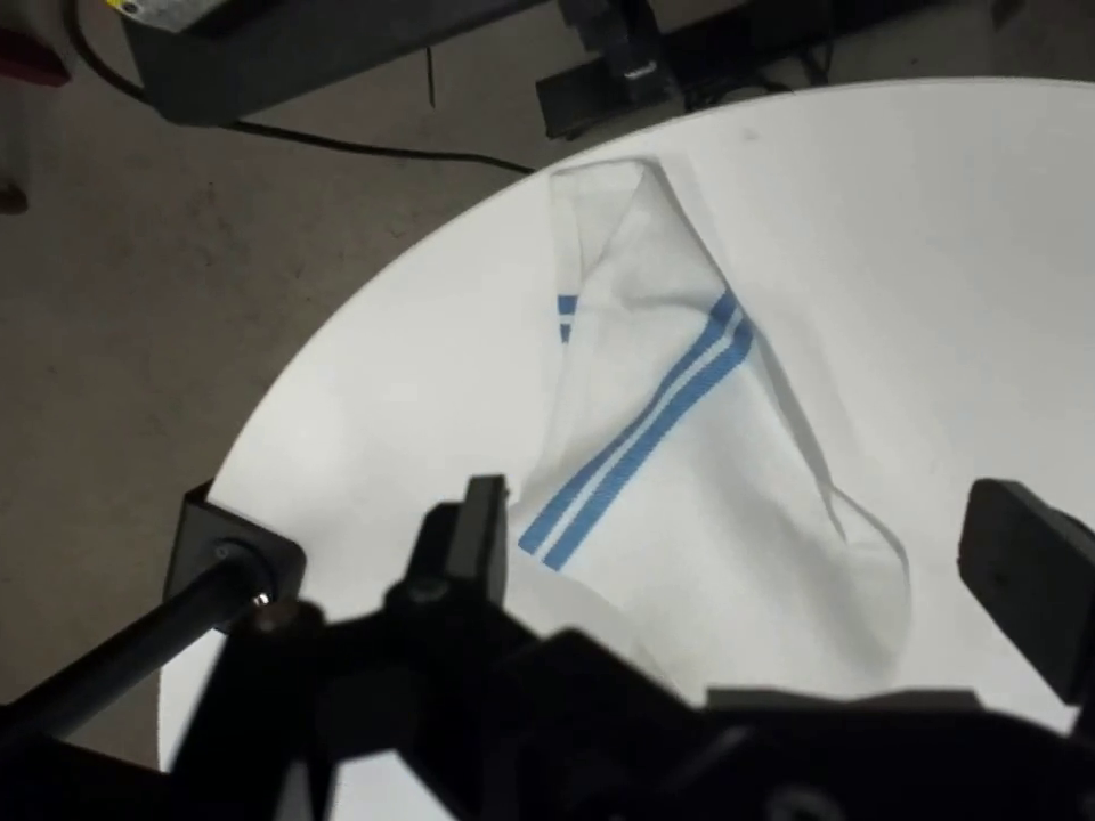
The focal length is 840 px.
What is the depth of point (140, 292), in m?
1.438
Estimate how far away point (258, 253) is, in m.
1.364
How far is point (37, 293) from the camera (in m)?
1.490
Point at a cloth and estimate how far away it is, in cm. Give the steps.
Position in the image: (681, 509)
Endpoints: (522, 555), (787, 388)
Apparent span = √((787 - 522)² + (555 - 388)²) = 313 px
Physical span ≈ 17.5 cm
Depth = focal length · physical span / apparent span = 840 · 17.5 / 313 = 47.0 cm
